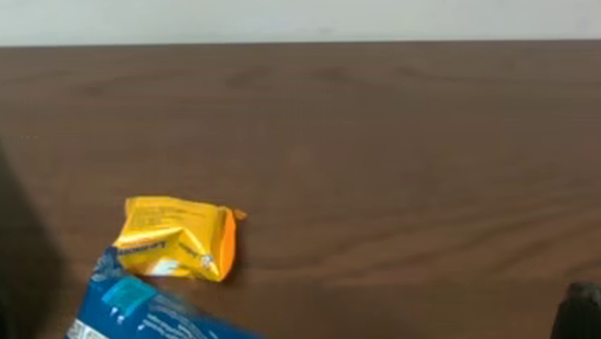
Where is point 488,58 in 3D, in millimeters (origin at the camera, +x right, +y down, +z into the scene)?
(191, -114, 579)

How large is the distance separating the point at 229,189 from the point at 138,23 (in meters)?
0.283

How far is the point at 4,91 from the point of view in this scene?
1.632 ft

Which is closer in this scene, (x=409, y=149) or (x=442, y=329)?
(x=442, y=329)

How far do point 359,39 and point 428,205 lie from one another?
28.3cm

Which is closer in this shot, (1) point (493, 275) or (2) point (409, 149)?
(1) point (493, 275)

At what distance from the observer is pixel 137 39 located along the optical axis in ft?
1.948

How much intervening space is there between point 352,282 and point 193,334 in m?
0.110

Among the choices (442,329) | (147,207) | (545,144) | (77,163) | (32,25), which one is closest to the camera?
(442,329)

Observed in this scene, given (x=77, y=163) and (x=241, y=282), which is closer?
(x=241, y=282)

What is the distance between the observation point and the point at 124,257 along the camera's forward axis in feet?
1.002

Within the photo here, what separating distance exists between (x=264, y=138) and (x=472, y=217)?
0.165 meters

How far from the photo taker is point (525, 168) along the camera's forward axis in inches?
16.54

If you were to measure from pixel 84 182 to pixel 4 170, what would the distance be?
0.064 m

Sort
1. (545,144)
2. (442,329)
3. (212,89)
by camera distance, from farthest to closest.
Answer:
(212,89), (545,144), (442,329)

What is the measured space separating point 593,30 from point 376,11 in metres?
0.245

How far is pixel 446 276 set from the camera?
0.333m

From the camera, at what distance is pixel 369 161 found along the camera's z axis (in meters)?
0.423

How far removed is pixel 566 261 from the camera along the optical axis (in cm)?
34.5

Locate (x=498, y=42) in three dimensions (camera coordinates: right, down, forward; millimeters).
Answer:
(215, -138, 615)

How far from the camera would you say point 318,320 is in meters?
0.305

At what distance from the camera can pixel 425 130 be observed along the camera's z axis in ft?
1.517

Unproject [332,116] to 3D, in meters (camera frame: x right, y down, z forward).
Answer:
(0.027, -0.045, 0.474)
